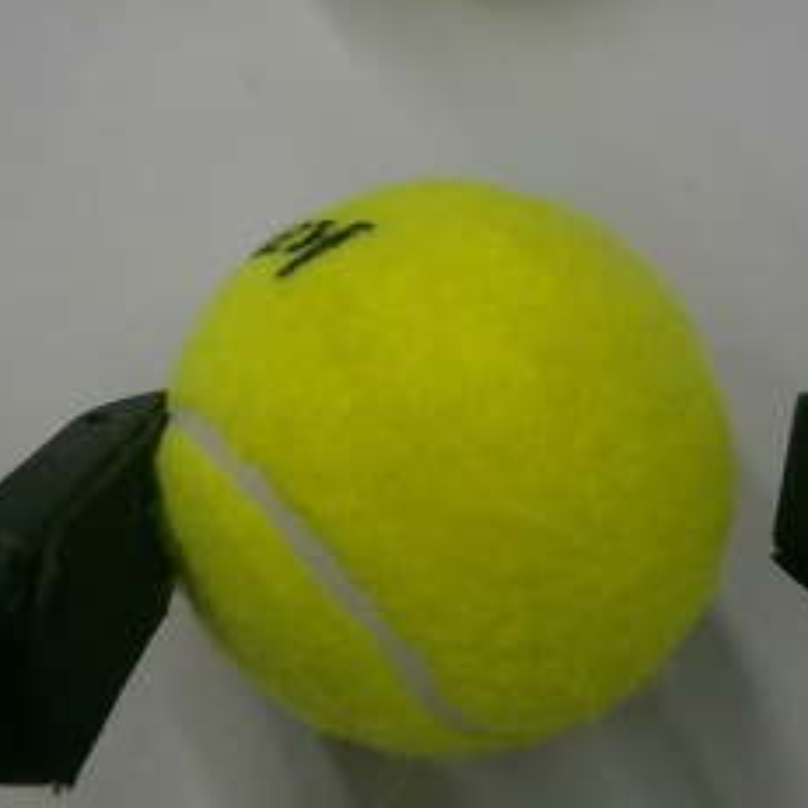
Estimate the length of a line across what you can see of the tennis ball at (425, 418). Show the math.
True span ≈ 4.9 cm
Endpoints: (345, 205), (544, 736)
Span in pixels = √((544 − 345)² + (736 − 205)²) = 567 px
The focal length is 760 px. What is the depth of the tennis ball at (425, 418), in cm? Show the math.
Depth = focal length × true span ÷ span in pixels = 760 × 4.9 ÷ 567 = 6.6 cm
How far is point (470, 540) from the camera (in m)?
0.063
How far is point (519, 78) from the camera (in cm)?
15.8
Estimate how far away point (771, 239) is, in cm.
14.2
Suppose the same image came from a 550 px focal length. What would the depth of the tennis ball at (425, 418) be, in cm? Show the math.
Depth = focal length × true span ÷ span in pixels = 550 × 4.9 ÷ 567 = 4.8 cm
